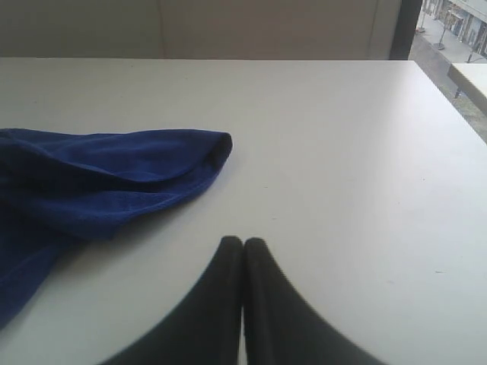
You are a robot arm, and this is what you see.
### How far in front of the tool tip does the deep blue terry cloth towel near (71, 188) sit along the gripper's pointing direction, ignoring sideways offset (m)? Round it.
0.23m.

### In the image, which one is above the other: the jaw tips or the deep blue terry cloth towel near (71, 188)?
The deep blue terry cloth towel near (71, 188).

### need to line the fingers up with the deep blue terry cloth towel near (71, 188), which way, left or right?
Left.

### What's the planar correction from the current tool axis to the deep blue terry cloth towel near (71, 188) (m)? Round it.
0.16m to the left, 0.07m down.

